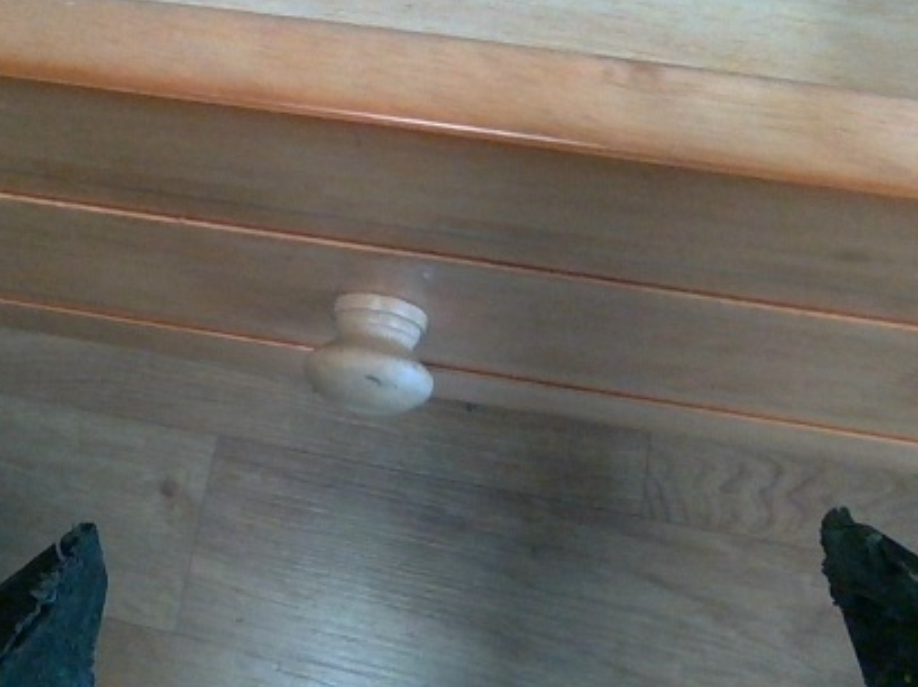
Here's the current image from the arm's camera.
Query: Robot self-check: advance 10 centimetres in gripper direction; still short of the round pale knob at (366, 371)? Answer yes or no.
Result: No
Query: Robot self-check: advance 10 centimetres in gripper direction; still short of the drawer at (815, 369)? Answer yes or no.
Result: No
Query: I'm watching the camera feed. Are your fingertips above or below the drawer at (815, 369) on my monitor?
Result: Below
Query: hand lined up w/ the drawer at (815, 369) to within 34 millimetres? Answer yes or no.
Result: No
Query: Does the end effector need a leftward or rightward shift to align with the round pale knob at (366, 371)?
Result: left
